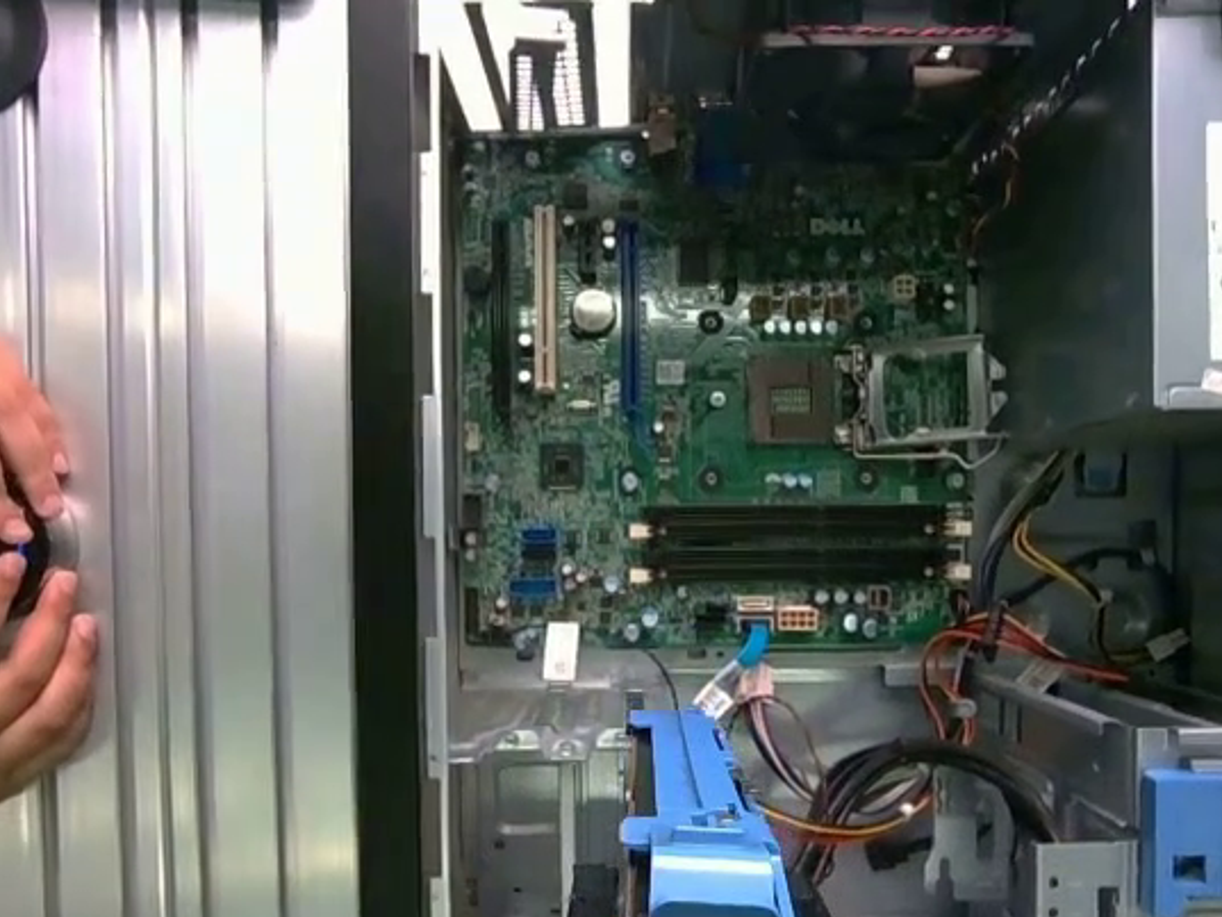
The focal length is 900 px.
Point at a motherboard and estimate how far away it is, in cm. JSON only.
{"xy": [724, 385], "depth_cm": 43.2}
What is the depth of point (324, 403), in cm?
45.0
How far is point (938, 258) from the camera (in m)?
0.43
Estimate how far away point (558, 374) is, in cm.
43.0
